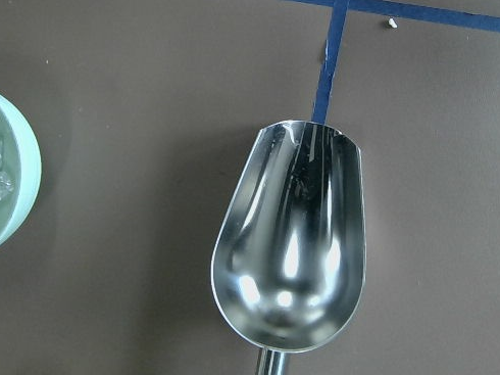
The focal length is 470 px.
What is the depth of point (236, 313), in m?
0.299
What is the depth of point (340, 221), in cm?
31.4
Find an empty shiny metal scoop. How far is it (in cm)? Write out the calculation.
Pixel: (289, 238)
Opposite edges: (262, 348), (334, 129)
Apparent size = √((334 - 262)² + (348 - 129)²) = 231 px
True size ≈ 14.7 cm
Distance = focal length × true size / apparent size = 470 × 14.7 / 231 = 29.9 cm
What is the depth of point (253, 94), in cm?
34.6
